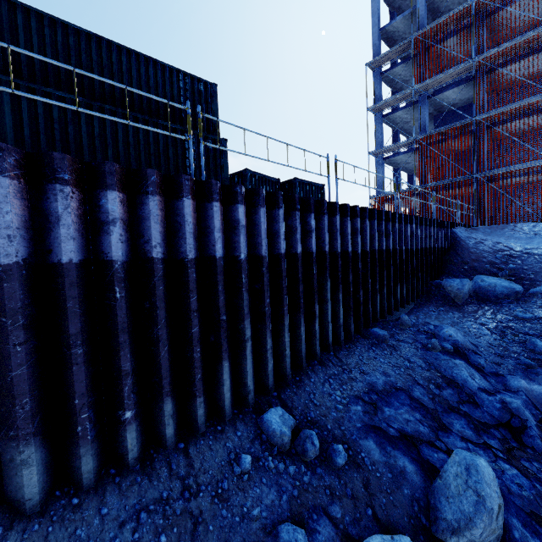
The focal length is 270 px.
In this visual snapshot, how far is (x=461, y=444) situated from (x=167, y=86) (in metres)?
12.3

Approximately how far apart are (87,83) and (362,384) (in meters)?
10.6

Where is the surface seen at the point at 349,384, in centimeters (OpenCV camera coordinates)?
(168, 244, 581)

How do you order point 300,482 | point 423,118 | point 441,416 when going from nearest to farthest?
point 300,482 < point 441,416 < point 423,118

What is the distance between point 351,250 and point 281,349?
3314 millimetres

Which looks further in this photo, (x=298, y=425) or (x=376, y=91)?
(x=376, y=91)

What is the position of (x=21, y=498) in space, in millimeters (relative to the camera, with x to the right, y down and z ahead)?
(-2649, 2416, 2879)

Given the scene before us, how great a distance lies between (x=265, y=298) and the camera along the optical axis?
5156mm

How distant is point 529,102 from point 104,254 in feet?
85.2

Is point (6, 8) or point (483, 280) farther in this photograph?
point (483, 280)

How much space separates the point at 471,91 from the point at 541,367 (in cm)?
2514

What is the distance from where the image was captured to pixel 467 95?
23.0 metres

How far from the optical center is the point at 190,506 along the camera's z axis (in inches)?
137

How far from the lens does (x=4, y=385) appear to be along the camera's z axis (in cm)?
281

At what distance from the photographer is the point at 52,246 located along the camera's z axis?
307 centimetres

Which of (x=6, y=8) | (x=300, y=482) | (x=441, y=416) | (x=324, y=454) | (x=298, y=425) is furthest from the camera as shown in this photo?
(x=6, y=8)

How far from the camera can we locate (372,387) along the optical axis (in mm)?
5891

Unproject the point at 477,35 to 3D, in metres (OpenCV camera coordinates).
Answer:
(15.48, -17.64, 20.34)

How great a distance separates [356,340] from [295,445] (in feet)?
11.5

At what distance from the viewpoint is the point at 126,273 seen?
3574 millimetres

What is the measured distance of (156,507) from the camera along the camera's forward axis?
11.0 feet

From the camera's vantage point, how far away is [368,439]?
4.80m

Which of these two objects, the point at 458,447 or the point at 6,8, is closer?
the point at 458,447
